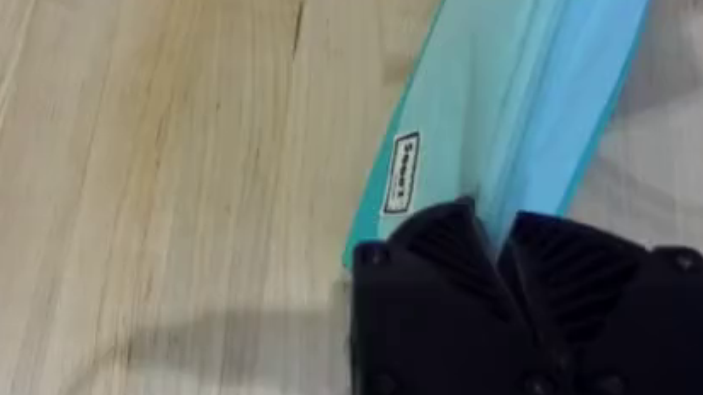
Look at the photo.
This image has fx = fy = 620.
Question: For this image, determine the depth of the spot at pixel (x=133, y=131). I need it in centimetres. Roughly is fine.
Answer: about 30 cm

Question: Distance of the spot at pixel (x=276, y=337) from camera < 10 cm? Reply YES or NO.
Answer: NO

Question: please estimate depth for the spot at pixel (x=271, y=213)
I need it in centimetres. Roughly is fine.
Answer: about 29 cm

Question: Estimate the distance from the camera to the spot at pixel (x=108, y=254). I need it in centimetres. Roughly is fine.
Answer: about 28 cm

Question: is the camera less than 16 cm away from the spot at pixel (x=96, y=309)
Reply YES or NO.
Answer: NO

